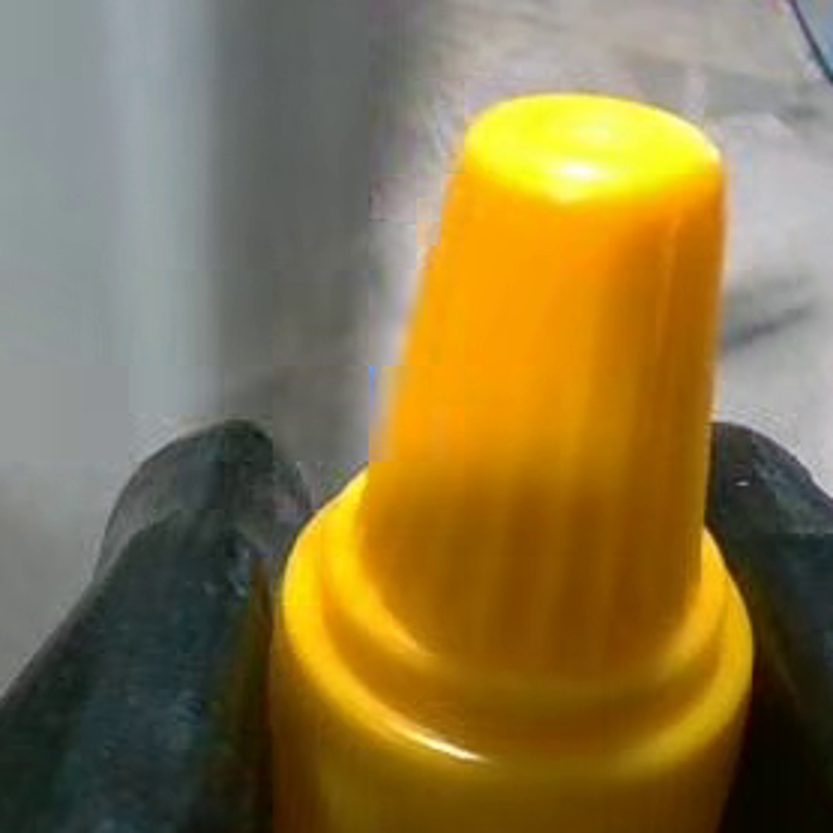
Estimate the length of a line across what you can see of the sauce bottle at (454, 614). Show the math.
Physical size ≈ 2.7 cm
Edges: (282, 608), (746, 626)
Apparent size = √((746 − 282)² + (626 − 608)²) = 464 px
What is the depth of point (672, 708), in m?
0.065
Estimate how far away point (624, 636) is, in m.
0.062
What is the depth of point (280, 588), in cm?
7.3
